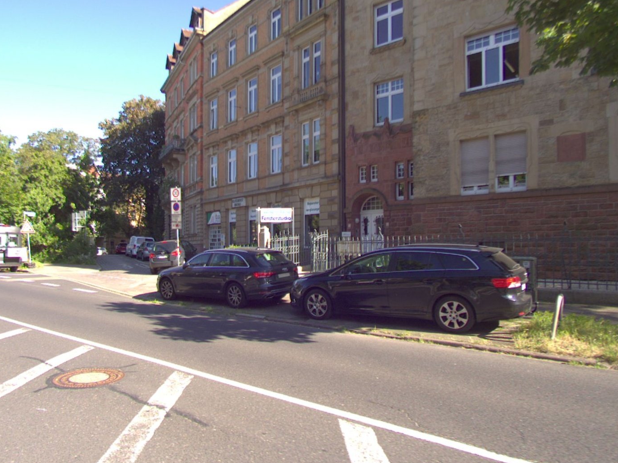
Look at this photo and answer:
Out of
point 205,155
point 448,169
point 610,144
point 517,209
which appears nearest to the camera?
point 610,144

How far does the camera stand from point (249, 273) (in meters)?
10.7

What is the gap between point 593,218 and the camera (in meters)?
14.3

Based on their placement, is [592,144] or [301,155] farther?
[301,155]

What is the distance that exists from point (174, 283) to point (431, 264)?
23.9 feet

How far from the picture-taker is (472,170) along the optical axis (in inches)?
647

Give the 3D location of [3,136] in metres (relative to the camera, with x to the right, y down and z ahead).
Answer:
(-34.81, -10.61, 47.57)

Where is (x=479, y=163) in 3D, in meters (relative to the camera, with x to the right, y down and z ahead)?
(5.84, -2.27, 16.34)

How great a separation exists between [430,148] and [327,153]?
20.1 ft

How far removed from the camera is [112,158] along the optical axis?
44.5 meters

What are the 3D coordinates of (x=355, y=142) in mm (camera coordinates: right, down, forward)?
(2080, -3969, 20831)

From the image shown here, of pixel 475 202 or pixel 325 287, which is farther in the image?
pixel 475 202

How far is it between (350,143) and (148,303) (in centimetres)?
1277

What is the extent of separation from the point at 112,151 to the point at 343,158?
31913 mm

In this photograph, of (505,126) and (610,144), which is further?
(505,126)

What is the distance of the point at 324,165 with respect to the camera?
22.1 metres

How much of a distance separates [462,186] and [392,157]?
13.3 feet

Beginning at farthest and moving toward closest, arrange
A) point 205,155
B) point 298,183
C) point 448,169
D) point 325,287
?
point 205,155
point 298,183
point 448,169
point 325,287

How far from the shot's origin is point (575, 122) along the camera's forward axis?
575 inches

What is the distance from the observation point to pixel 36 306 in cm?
1024

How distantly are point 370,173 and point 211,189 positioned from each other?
1391cm

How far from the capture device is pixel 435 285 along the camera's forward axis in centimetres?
823

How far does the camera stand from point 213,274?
37.1ft
